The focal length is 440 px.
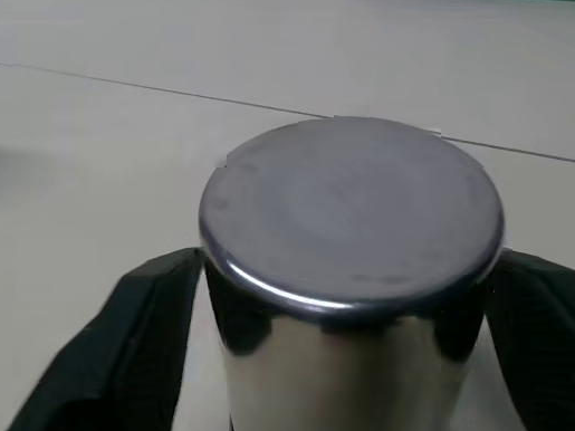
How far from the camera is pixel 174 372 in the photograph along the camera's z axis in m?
0.074

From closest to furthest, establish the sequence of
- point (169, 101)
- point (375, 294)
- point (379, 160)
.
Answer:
1. point (375, 294)
2. point (379, 160)
3. point (169, 101)

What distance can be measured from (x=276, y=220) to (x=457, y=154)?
3.9cm

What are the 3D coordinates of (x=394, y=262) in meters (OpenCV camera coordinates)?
(0.016, 0.007, 0.067)

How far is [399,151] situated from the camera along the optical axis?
0.087 meters

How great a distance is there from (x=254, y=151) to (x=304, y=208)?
0.064 ft

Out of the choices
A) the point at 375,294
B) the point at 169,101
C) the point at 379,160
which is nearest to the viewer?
the point at 375,294

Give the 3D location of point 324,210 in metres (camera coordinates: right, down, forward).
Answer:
(0.006, -0.001, 0.075)

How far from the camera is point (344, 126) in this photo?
0.093m

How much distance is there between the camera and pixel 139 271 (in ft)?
0.250

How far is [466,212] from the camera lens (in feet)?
0.246

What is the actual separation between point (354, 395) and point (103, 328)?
0.041 m

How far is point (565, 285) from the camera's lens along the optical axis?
7.0 centimetres

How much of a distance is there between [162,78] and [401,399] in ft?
0.856

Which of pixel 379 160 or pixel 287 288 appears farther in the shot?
pixel 379 160

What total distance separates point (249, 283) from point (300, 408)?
0.027m

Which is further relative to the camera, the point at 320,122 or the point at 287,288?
the point at 320,122

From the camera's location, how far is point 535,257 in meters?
0.080

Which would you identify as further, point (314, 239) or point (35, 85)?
point (35, 85)

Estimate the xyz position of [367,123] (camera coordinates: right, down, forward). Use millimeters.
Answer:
(17, -20, 94)

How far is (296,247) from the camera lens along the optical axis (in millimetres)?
69

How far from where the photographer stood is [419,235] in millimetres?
71

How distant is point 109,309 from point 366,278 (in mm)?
39
